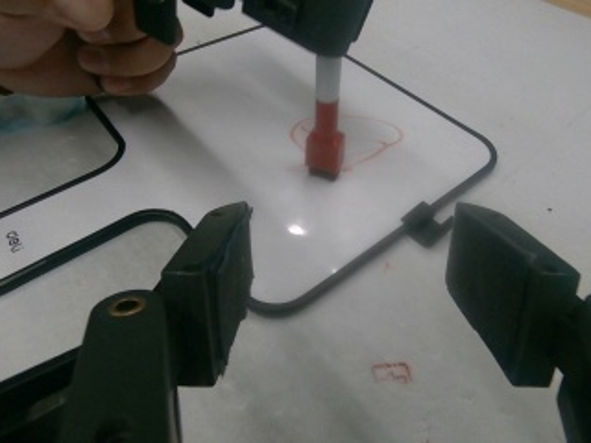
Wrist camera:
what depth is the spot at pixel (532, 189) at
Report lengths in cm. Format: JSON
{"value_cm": 20}
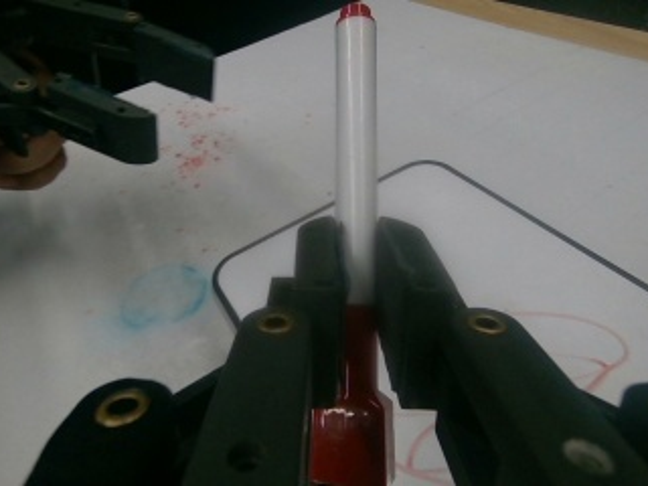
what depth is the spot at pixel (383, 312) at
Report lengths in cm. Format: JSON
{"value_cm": 9}
